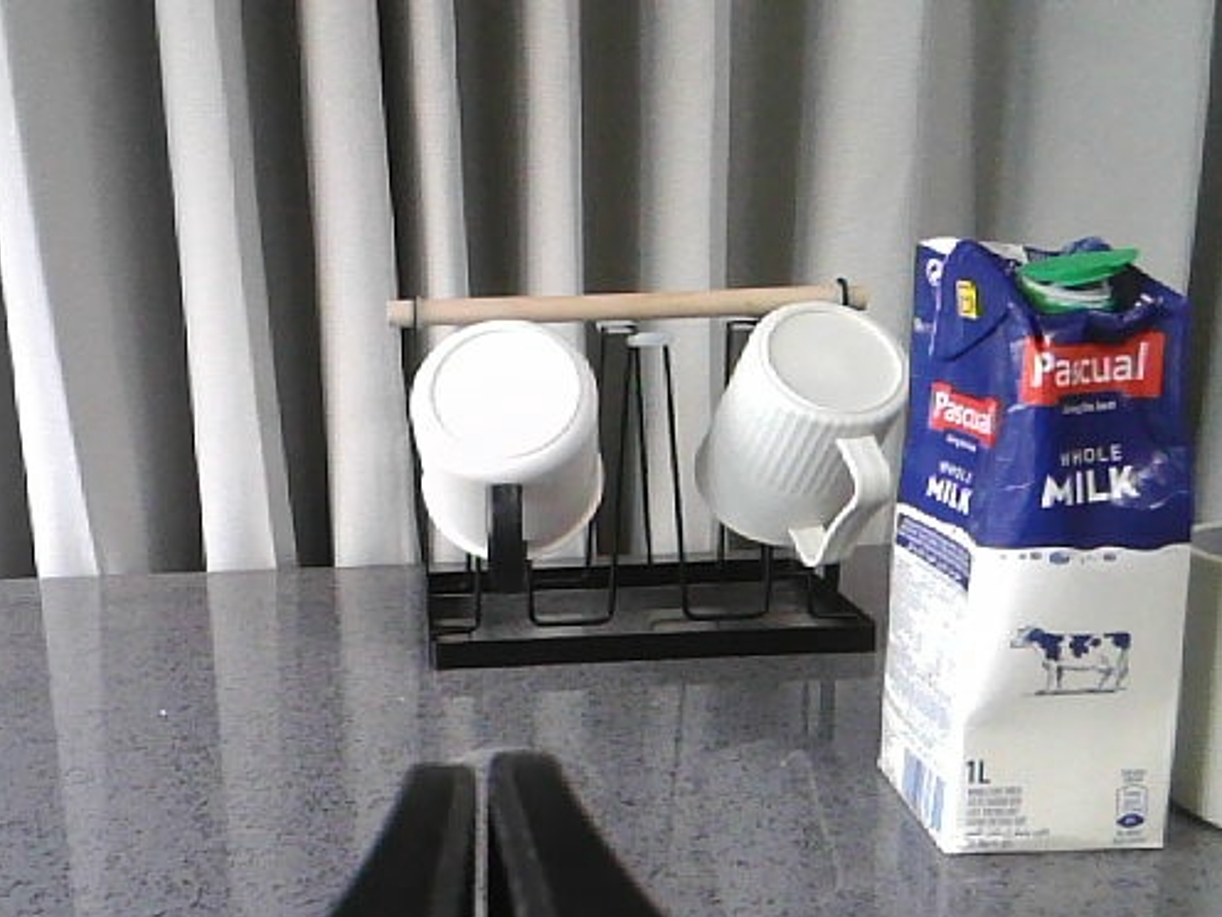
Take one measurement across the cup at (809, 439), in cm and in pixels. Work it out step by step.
Actual size: about 11.5 cm
Opposite edges: (764, 540), (864, 317)
Size in the image = sqrt((864 - 764)^2 + (540 - 317)^2) = 244 px
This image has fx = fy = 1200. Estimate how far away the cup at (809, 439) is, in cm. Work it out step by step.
Distance from the camera = focal length * actual size / size in the image = 1200 * 11.5 / 244 = 56.6 cm
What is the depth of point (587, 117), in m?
0.723
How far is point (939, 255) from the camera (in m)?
0.408
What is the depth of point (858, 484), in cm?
52.6
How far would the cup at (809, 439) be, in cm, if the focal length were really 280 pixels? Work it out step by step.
Distance from the camera = focal length * actual size / size in the image = 280 * 11.5 / 244 = 13.2 cm
